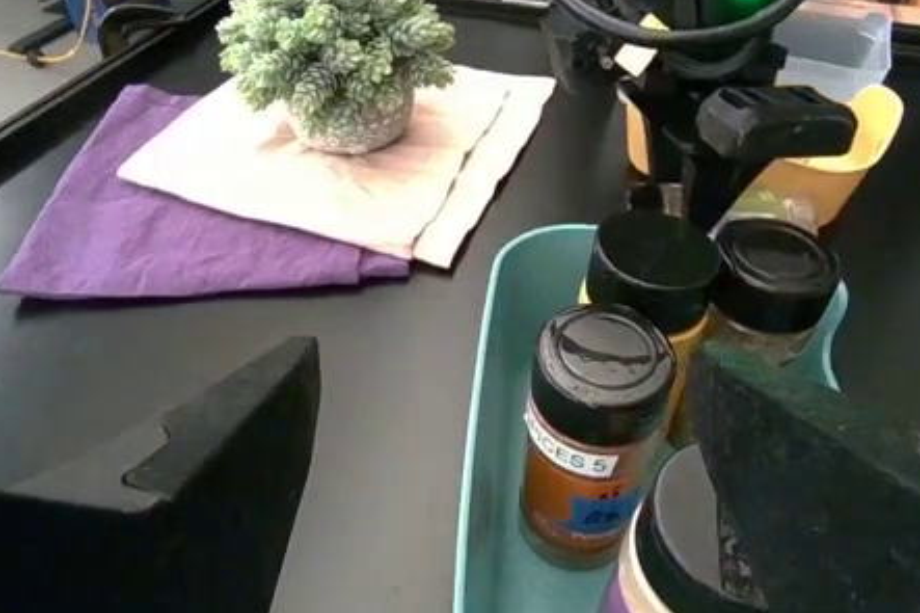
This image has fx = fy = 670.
the glossy black lid at [601, 379] camera distance:
20.7 cm
EE-frame vertical error the glossy black lid at [601, 379]:
down: 5.2 cm
the glossy black lid at [601, 379] left-right relation to gripper:
right
